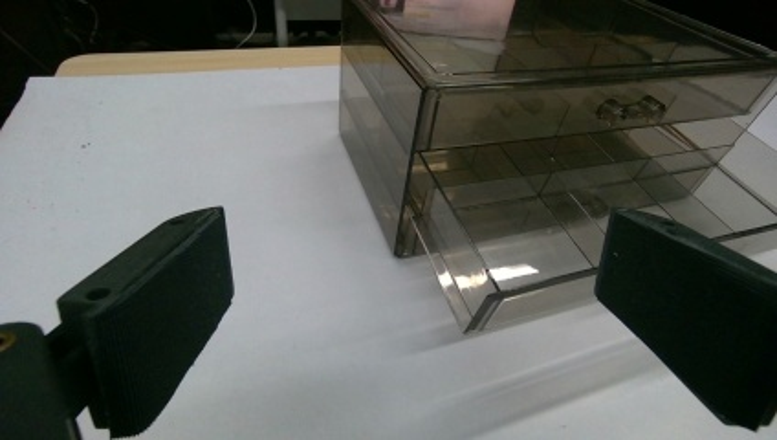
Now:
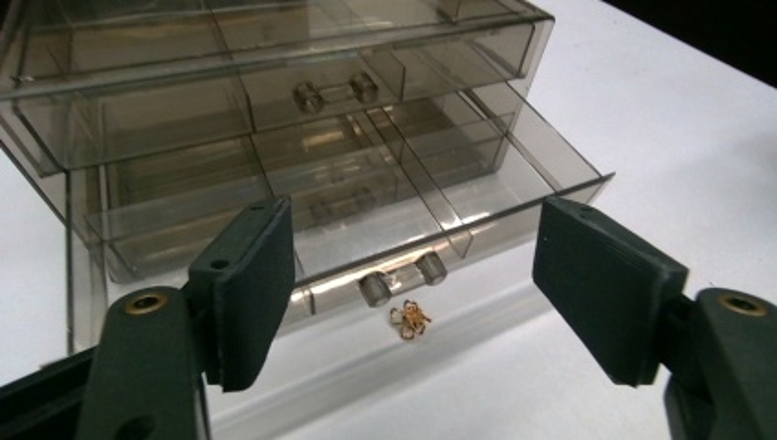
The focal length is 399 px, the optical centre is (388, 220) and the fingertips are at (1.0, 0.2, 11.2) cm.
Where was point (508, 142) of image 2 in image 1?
[718, 171]
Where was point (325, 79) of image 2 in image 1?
[625, 99]
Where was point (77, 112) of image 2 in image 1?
[469, 104]
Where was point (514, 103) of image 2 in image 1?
[734, 136]
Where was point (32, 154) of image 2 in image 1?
[422, 134]
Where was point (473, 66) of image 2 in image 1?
[707, 103]
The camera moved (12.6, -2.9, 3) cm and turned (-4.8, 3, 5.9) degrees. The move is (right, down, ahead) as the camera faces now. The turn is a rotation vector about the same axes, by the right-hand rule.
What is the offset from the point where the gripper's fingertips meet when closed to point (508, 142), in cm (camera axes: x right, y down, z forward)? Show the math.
Match in image 1: (718, 171)
Lens distortion: small
Without the rotation = (718, 171) rotated by (4.8, -3, -5.9) degrees = (681, 107)
Parallax in x = 681 - 508 = 173 px
Pixels from centre = 681 - 388 = 293 px
Depth = (focal length · move right - pixels from centre · move ahead) / parallax = (399 · 12.6 - 293 · 3) / 173 = (5027.4 - 879) / 173 = 4148.4 / 173 = 24.0 cm
Right of the camera = (x - centre x) · depth / focal length = (508 - 388) · 24.0 / 399 = 7.2 cm
Down from the camera = (y - centre y) · depth / focal length = (142 - 220) · 24.0 / 399 = -4.7 cm
Offset = (right, down, depth) - fingertips = (7.2, -4.7, 24.0) - (1.0, 0.2, 11.2) = (6.2, -4.9, 12.8) cm
Would closing now pinch that exact spot? no
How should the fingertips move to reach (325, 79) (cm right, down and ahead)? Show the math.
Match in image 1: (625, 99)
Lens distortion: small
Without the rotation = (625, 99) rotated by (4.8, -3, -5.9) degrees = (589, 43)
Parallax in x = 589 - 325 = 264 px
Pixels from centre = 589 - 388 = 201 px
Depth = (focal length · move right - pixels from centre · move ahead) / parallax = (399 · 12.6 - 201 · 3) / 264 = (5027.4 - 603) / 264 = 4424.4 / 264 = 16.8 cm
Right of the camera = (x - centre x) · depth / focal length = (325 - 388) · 16.8 / 399 = -2.7 cm
Down from the camera = (y - centre y) · depth / focal length = (79 - 220) · 16.8 / 399 = -5.9 cm
Offset = (right, down, depth) - fingertips = (-2.7, -5.9, 16.8) - (1.0, 0.2, 11.2) = (-3.7, -6.1, 5.6) cm
Would closing now pinch that exact spot? no
